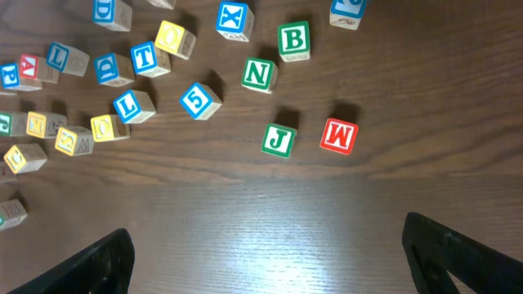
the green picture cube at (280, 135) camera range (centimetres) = 27
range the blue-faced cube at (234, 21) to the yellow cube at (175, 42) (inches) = 3
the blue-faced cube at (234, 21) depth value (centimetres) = 27
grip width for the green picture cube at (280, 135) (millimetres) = 30
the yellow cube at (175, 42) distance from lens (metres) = 0.29
